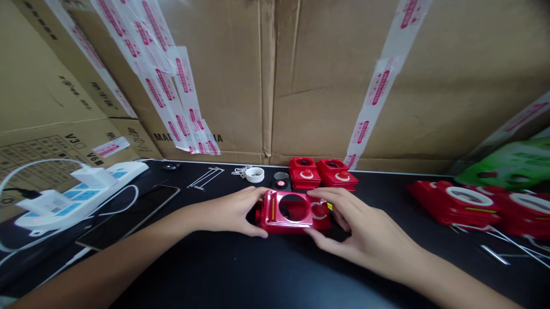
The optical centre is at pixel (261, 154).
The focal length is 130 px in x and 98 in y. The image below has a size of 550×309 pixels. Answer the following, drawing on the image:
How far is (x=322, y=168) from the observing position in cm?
37.5

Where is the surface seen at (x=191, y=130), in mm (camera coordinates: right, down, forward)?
(-212, -95, 406)

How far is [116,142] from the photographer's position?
0.425 metres

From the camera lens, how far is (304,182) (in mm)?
345

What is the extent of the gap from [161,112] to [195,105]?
0.358 feet

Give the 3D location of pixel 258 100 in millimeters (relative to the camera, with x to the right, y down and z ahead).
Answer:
(-9, -176, 332)

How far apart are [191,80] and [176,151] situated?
11.66 inches

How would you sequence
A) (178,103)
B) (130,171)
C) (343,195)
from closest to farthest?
(343,195) < (178,103) < (130,171)

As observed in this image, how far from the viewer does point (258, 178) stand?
375 mm

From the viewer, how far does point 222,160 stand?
482 millimetres

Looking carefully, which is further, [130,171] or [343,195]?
[130,171]

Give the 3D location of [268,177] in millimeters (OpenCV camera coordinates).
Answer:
(20, 91, 404)

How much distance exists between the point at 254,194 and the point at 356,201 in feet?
0.523

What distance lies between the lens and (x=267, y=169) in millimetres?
431

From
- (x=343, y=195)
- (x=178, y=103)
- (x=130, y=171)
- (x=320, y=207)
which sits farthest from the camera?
(x=130, y=171)

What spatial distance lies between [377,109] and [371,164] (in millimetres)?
225

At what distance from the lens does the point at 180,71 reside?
0.299 m

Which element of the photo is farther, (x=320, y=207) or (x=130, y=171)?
(x=130, y=171)

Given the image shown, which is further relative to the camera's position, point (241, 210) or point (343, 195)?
point (241, 210)

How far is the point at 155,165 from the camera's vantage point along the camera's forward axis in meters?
0.464

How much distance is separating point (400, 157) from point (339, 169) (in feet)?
0.708

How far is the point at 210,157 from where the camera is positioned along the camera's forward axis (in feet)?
1.561

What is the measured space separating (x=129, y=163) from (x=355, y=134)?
0.700 metres
